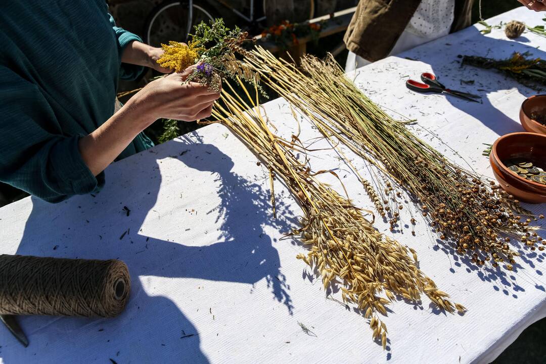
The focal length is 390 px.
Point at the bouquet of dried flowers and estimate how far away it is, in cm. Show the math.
Position in the image: (211, 55)
Endpoints: (164, 53), (251, 57)
Size in pixels = √((251 - 164)² + (57 - 53)²) = 87 px
Actual size ≈ 15.3 cm
Distance from the camera = focal length × actual size / size in pixels = 390 × 15.3 / 87 = 68.6 cm
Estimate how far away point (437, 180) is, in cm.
79.8
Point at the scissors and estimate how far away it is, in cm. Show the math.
Position in the image: (437, 88)
Endpoints: (407, 80), (480, 98)
Size in pixels = √((480 - 407)² + (98 - 80)²) = 75 px
Actual size ≈ 20.6 cm
Distance from the camera = focal length × actual size / size in pixels = 390 × 20.6 / 75 = 107.1 cm
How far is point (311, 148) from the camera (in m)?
0.928
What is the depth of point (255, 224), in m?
0.782
